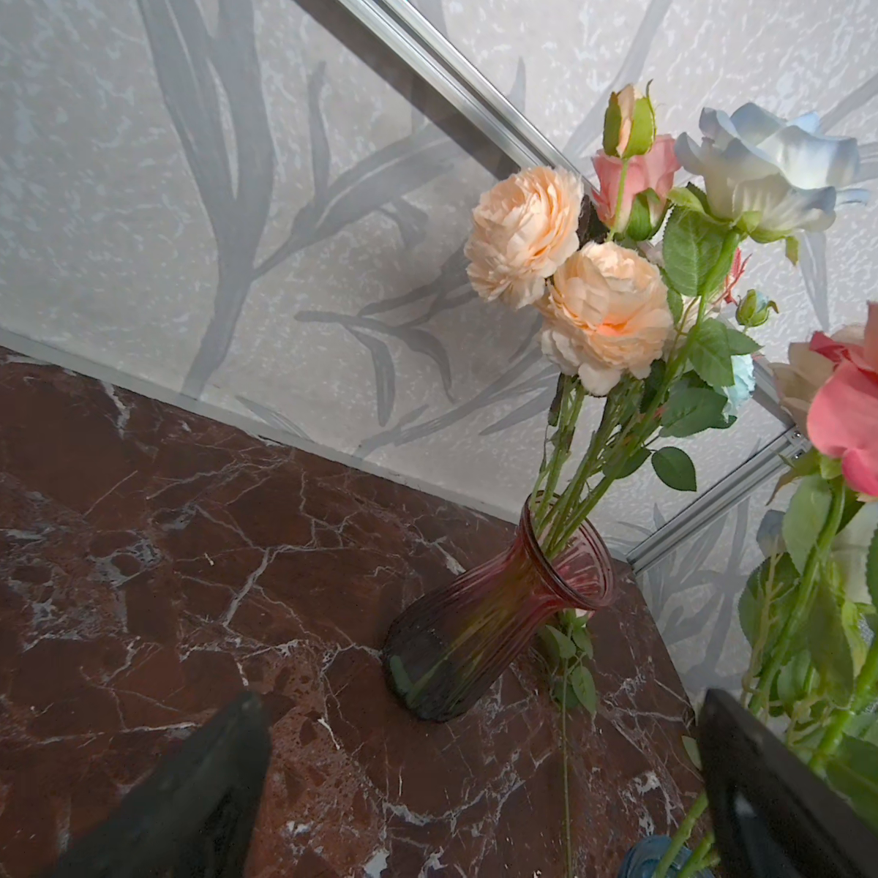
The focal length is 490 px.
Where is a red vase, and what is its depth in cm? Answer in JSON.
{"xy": [466, 629], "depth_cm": 42.2}
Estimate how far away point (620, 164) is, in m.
0.274
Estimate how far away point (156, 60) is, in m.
0.360
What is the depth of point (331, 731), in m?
0.400
